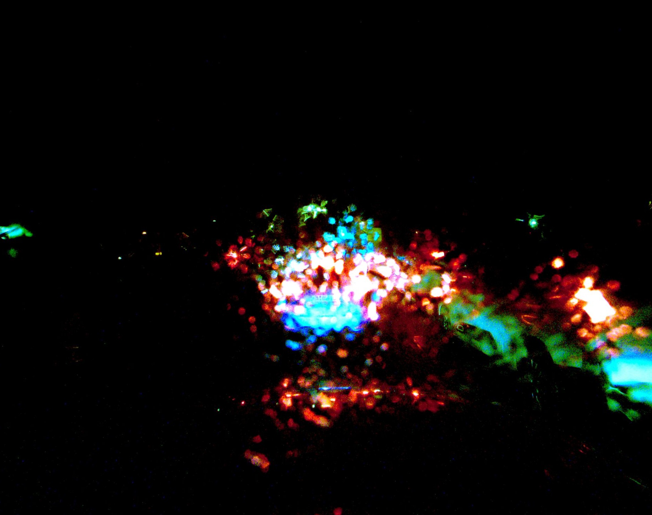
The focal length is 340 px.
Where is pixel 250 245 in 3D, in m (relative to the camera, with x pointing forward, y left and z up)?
(53.68, 11.85, 2.00)

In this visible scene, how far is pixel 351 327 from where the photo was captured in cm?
566

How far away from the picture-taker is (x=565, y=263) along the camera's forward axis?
2.84 m

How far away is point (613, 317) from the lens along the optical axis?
2536 mm

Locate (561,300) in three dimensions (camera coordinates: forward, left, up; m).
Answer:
(2.79, -2.03, -0.36)

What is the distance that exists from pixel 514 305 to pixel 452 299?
2.14 m

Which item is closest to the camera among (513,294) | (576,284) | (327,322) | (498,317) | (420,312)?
(576,284)

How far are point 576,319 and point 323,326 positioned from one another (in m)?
3.74

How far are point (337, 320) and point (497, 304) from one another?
2.57 metres

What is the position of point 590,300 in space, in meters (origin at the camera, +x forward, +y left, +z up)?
(2.60, -2.13, -0.34)

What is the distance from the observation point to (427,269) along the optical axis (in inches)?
383

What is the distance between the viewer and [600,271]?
2.59 m

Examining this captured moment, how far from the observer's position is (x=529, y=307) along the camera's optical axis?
3224 mm

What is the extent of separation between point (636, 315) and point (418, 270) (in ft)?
24.0

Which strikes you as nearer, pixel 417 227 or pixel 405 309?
pixel 405 309

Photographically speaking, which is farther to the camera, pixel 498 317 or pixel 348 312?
pixel 348 312

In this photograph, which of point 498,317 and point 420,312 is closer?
point 498,317

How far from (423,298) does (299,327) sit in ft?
17.1

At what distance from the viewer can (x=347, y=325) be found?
18.7 feet

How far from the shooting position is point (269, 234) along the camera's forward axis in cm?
1553

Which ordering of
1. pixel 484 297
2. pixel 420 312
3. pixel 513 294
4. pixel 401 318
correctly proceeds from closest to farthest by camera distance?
pixel 513 294 → pixel 484 297 → pixel 401 318 → pixel 420 312

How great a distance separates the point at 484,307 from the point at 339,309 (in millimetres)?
2329

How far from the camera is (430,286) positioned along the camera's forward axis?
9.69 m
